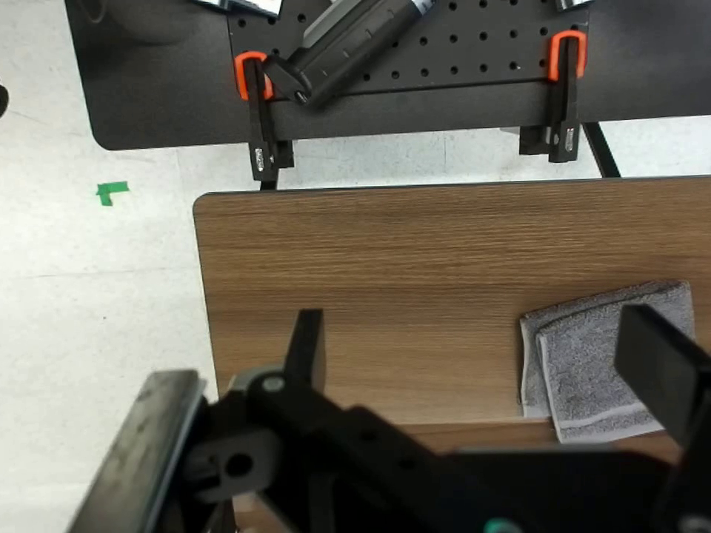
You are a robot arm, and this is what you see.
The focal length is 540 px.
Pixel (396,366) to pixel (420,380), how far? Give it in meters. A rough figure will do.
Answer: Just about 0.03 meters.
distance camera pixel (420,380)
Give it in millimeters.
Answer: Its depth is about 632 millimeters.
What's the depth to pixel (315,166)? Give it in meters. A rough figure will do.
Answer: It's 1.21 meters away.
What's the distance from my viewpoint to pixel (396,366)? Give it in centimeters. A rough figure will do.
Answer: The camera is 63 centimeters from pixel (396,366).
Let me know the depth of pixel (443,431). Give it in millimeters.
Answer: Its depth is about 650 millimeters.
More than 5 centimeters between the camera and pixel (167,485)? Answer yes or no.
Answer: yes
